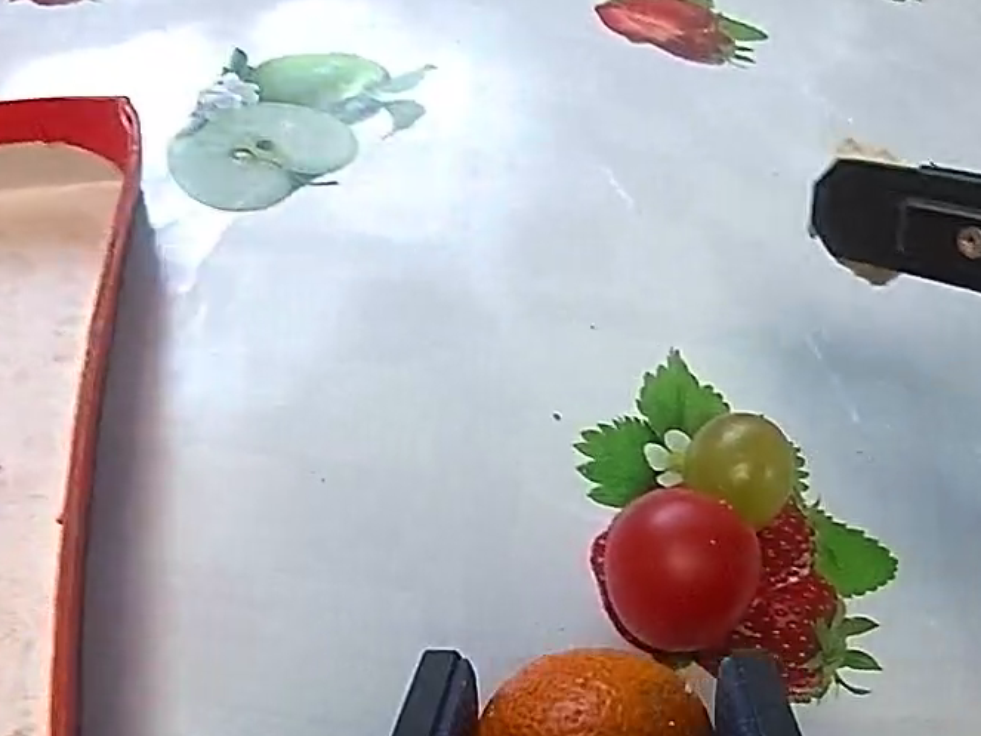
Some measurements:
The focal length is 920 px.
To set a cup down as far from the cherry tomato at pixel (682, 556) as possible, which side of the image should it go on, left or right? left
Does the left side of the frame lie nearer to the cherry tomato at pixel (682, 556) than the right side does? no
